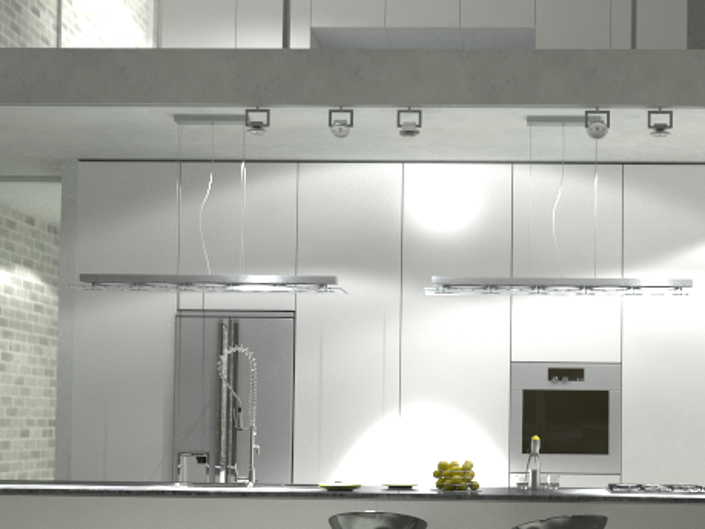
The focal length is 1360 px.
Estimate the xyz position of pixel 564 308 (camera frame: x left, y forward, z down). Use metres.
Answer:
(-1.34, 8.53, 0.27)

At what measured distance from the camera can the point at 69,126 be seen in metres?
8.09

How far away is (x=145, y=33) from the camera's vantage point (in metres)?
12.2

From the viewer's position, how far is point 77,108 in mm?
7607

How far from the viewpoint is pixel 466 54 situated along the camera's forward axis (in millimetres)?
7267

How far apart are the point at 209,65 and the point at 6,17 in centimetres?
429

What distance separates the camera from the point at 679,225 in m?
8.51

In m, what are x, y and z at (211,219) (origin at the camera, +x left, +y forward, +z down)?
(0.90, 8.88, -0.28)

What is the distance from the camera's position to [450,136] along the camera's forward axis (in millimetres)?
8007

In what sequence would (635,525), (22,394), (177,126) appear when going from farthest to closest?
(22,394) → (177,126) → (635,525)

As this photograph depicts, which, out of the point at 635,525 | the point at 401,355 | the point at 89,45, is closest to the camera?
the point at 635,525

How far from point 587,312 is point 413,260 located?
3.77 feet

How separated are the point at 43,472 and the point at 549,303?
3.68 m

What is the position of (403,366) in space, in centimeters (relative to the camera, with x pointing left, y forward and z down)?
(-32, 862, 65)

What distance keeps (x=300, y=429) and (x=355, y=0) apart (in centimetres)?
403

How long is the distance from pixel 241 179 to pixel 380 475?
209cm

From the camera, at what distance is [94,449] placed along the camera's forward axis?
880cm

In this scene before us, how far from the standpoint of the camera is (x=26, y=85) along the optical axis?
7542 mm

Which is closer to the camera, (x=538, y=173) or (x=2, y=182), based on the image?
(x=538, y=173)

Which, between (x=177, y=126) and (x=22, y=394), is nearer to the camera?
(x=177, y=126)

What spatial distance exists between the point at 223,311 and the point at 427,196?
59.9 inches

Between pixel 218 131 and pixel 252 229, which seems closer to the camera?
pixel 218 131

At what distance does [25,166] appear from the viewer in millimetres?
9388
